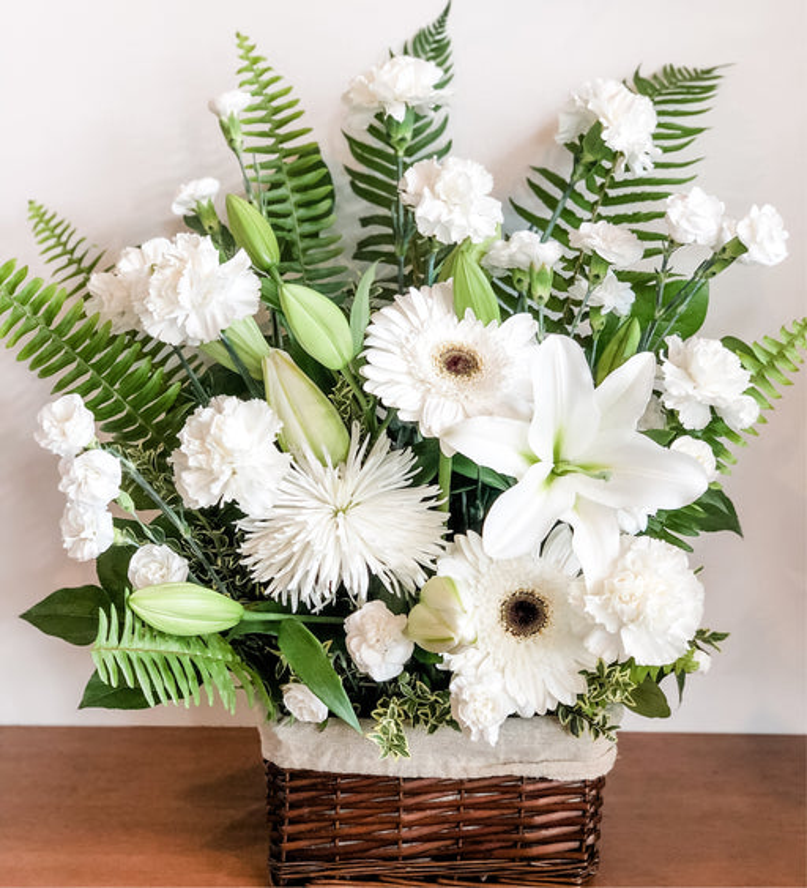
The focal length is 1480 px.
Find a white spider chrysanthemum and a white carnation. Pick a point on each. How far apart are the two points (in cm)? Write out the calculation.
White spider chrysanthemum: pixel (345, 527), depth ≈ 86.6 cm
White carnation: pixel (645, 604), depth ≈ 83.2 cm
Gap in the image plane ≈ 17.4 cm
Depth gap = 86.6 - 83.2 = 3.4 cm
Straight-line distance = √(gap in the image plane² + depth gap²) = √(17.4² + 3.4²) = 17.7 cm
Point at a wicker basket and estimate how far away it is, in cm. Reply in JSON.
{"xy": [429, 814], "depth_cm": 94.8}
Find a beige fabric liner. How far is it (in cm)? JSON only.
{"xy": [442, 753], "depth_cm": 92.5}
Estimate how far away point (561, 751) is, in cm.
92.7
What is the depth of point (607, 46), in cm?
104.9
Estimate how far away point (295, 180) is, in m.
1.007
